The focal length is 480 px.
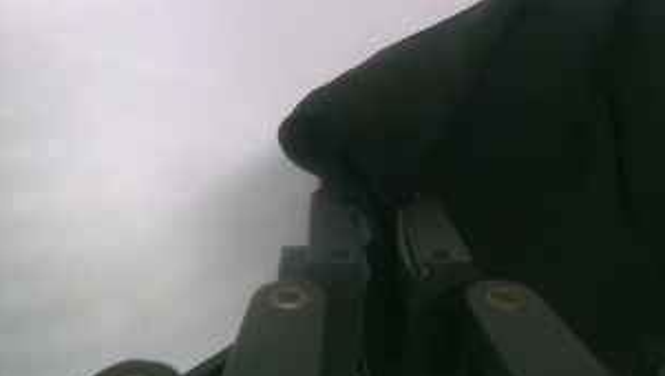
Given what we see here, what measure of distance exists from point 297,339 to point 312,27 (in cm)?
13.2

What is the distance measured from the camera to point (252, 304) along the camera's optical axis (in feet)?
0.233

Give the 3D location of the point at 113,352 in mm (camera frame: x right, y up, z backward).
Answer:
(-74, -56, -160)

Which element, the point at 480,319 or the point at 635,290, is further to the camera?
the point at 635,290

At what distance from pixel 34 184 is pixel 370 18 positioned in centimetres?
12.7

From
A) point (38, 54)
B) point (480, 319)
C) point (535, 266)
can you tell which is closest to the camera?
point (480, 319)

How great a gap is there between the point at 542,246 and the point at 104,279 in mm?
155

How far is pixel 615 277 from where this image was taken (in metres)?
0.184

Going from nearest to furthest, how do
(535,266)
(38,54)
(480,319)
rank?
(480,319)
(38,54)
(535,266)

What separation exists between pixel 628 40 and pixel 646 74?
1.5 cm

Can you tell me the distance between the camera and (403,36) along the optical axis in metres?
0.178

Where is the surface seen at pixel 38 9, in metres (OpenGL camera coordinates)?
(-0.093, 0.056, -0.150)

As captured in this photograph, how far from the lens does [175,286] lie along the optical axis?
0.164 metres

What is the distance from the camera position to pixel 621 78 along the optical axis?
18.7cm

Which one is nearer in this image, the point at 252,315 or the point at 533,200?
the point at 252,315

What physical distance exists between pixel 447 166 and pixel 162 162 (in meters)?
0.097

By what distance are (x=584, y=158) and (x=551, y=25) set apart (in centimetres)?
5.1

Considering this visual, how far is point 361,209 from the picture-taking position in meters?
0.103

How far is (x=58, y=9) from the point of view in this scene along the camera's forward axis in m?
0.151

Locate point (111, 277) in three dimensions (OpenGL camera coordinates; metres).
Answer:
(-0.074, -0.030, -0.159)

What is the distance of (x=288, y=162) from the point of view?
171 millimetres

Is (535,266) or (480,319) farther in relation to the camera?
(535,266)

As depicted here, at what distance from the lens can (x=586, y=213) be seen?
18.2cm
